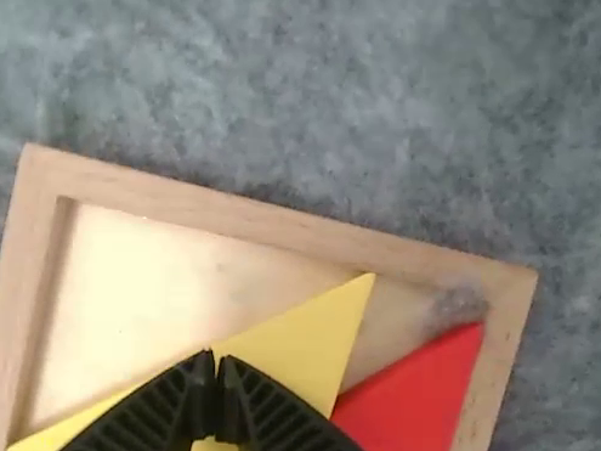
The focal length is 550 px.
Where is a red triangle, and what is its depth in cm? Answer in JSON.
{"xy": [402, 412], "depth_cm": 12.9}
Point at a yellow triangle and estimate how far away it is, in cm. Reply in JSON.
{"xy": [302, 345], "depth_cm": 12.8}
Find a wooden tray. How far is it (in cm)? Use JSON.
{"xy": [128, 269], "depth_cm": 13.1}
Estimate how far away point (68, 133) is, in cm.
12.9
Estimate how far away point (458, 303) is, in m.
0.131
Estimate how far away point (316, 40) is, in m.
0.127
